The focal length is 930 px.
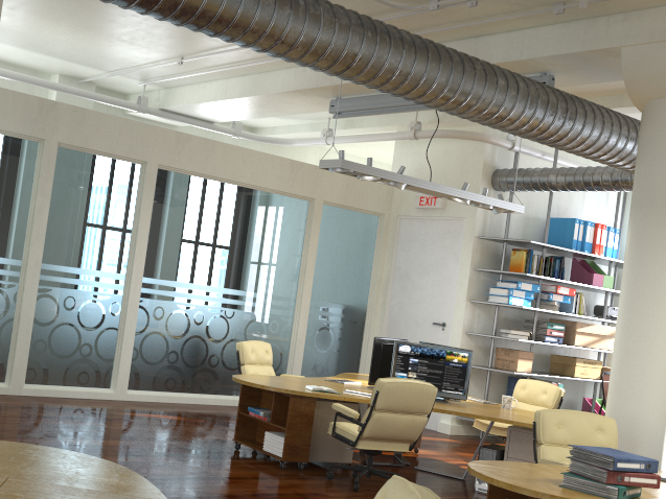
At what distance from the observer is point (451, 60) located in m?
7.91

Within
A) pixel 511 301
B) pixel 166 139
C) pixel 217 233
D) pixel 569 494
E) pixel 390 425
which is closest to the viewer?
pixel 569 494

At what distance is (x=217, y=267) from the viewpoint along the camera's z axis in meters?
12.5

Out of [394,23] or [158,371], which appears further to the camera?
[158,371]

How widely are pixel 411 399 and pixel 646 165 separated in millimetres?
2895

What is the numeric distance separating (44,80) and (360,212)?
508cm

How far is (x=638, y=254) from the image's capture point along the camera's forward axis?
8759 mm

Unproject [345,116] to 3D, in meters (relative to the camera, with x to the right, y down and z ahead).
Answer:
(0.14, -1.64, 11.74)

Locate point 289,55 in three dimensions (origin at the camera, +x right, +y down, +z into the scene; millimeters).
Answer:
(-324, -1427, 6913)

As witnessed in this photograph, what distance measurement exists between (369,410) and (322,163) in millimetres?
2552

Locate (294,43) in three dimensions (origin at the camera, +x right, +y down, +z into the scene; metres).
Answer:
(-0.28, -1.49, 6.79)

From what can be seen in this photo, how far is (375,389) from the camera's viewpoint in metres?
8.12

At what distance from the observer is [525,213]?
47.2ft

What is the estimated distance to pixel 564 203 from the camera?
15062mm

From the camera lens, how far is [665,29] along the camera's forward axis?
8550mm

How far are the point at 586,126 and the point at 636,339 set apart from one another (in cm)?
201

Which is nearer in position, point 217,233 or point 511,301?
point 217,233

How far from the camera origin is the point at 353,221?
14.3 metres

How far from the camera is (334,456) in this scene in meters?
9.07

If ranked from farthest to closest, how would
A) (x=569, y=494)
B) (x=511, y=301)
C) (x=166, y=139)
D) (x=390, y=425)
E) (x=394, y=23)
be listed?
(x=511, y=301)
(x=166, y=139)
(x=394, y=23)
(x=390, y=425)
(x=569, y=494)

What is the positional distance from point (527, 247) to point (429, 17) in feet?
18.7

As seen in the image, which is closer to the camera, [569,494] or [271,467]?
[569,494]

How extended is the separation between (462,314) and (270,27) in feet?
25.4
